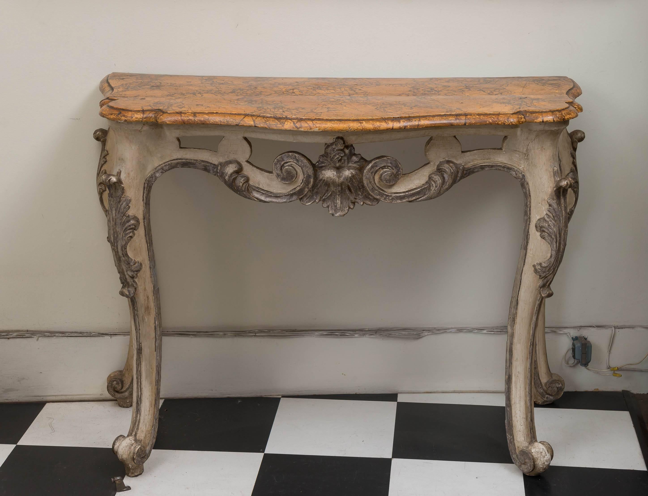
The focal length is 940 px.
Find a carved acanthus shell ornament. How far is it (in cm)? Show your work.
Position in the image: (339, 179)
Endpoints: (337, 216), (341, 137)
Apparent span = sqrt((341 - 337)^2 + (216 - 137)^2) = 79 px
Physical span: about 17.6 cm
Depth = focal length * physical span / apparent span = 940 * 17.6 / 79 = 209.4 cm
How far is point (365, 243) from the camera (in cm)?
262.6
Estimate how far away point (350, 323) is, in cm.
269.4
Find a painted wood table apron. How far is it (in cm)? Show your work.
Position in the image: (339, 190)
Endpoints: (98, 186), (576, 197)
Apparent span = sqrt((576 - 98)^2 + (197 - 186)^2) = 478 px
Physical span: about 107.8 cm
Depth = focal length * physical span / apparent span = 940 * 107.8 / 478 = 212.0 cm
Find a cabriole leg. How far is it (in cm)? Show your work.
Position in the image: (134, 288)
Endpoints: (121, 133), (142, 469)
Apparent span = sqrt((142 - 121)^2 + (469 - 133)^2) = 337 px
Physical span: about 80.0 cm
Depth = focal length * physical span / apparent span = 940 * 80.0 / 337 = 223.1 cm
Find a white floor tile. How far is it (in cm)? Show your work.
Position in the image: (77, 425)
Endpoints: (23, 435), (129, 418)
Apparent span = sqrt((129 - 23)^2 + (435 - 418)^2) = 107 px
Physical span: about 29.4 cm
Depth = focal length * physical span / apparent span = 940 * 29.4 / 107 = 258.3 cm
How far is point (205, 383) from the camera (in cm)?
269.8
